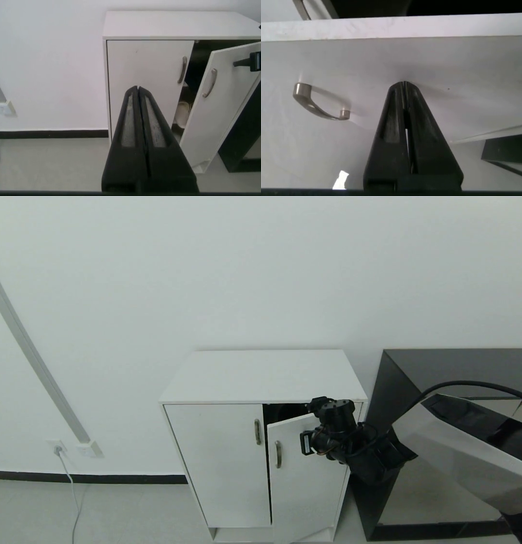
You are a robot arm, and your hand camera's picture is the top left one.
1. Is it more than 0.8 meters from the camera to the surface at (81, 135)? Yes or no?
yes
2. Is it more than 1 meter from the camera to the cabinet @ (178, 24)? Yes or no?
no
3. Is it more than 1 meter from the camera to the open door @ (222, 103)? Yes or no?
no
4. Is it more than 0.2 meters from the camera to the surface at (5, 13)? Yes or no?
yes
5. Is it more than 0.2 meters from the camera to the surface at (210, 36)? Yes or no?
yes
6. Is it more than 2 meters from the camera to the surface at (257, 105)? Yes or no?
no
